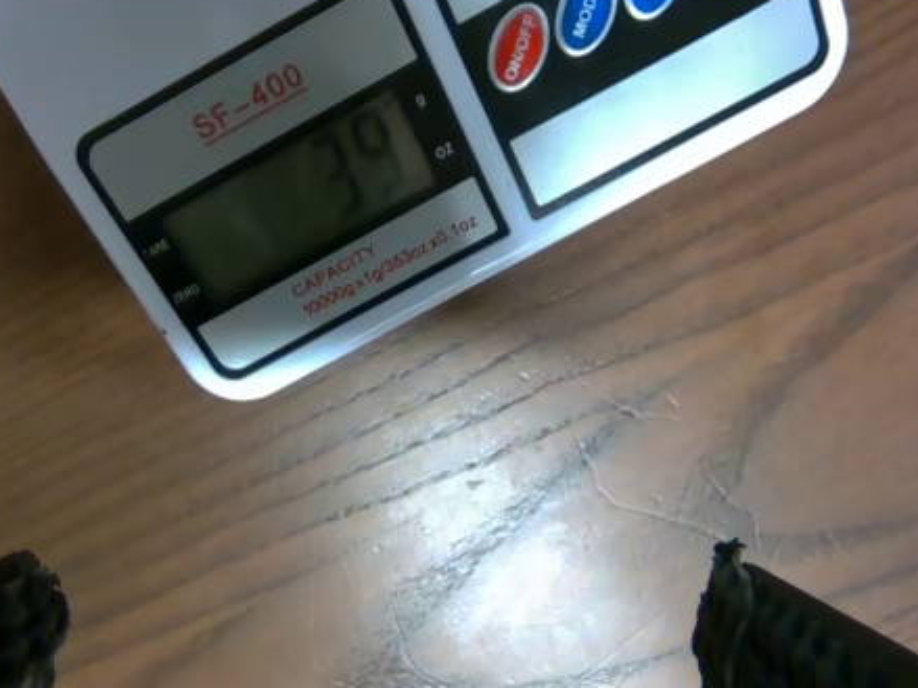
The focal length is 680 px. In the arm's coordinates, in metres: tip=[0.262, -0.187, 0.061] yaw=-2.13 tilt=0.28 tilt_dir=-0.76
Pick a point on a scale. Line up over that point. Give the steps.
Scale: pixel (323, 145)
Where the gripper would land: (364, 444)
Offset right in the image ≈ -0.009 m
Offset up in the image ≈ 0.067 m
Image right, in the arm's axes = (cos(yaw), sin(yaw)) = (cos(-2.13), sin(-2.13)) = (-0.531, -0.848)
Image up, in the arm's axes = (-sin(yaw), cos(yaw)) = (0.848, -0.531)
Move = offset right × image right + offset up × image up = -0.009 × (-0.531, -0.848) + 0.067 × (0.848, -0.531) = (0.062, -0.028) m
Goal = tip + move = (0.262, -0.187) + (0.062, -0.028) = (0.324, -0.215) m
Distance to move = √(0.062² + (-0.028)²) = 0.068 m
Lined up before moving (within 0.02 m)? 0.068 ≥ 0.02, so no
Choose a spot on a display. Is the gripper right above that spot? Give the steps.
Display: pixel (270, 216)
Where the gripper would land: (364, 444)
Offset right in the image ≈ -0.020 m
Offset up in the image ≈ 0.054 m
Image right, in the arm's axes = (cos(yaw), sin(yaw)) = (cos(-2.13), sin(-2.13)) = (-0.531, -0.848)
Image up, in the arm's axes = (-sin(yaw), cos(yaw)) = (0.848, -0.531)
Move = offset right × image right + offset up × image up = -0.020 × (-0.531, -0.848) + 0.054 × (0.848, -0.531) = (0.056, -0.012) m
Goal = tip + move = (0.262, -0.187) + (0.056, -0.012) = (0.318, -0.199) m
Distance to move = √(0.056² + (-0.012)²) = 0.057 m
Lined up (within 0.02 m)? 0.057 ≥ 0.02, so no
